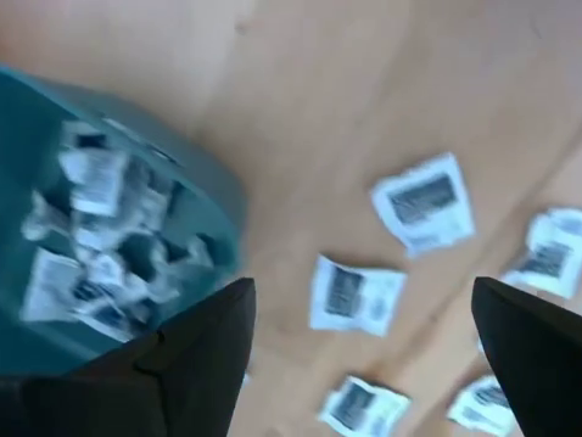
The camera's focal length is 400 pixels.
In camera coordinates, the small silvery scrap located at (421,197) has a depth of 23 centimeters.
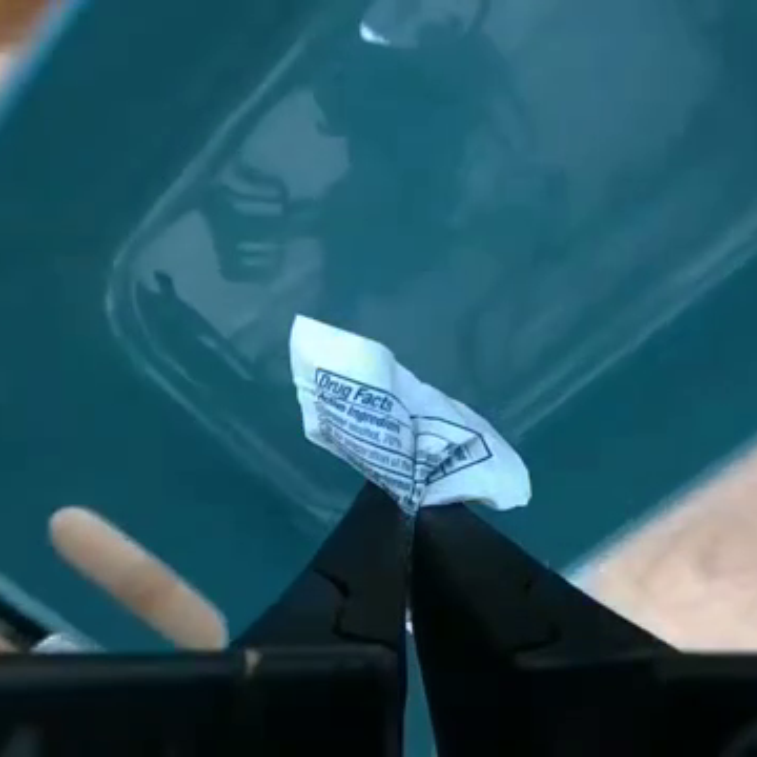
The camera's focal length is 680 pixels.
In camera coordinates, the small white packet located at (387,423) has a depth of 10 centimeters.
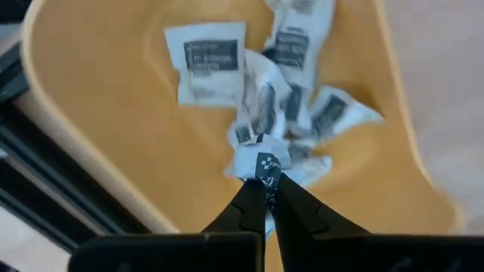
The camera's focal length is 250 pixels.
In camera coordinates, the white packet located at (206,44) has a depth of 15 centimeters.
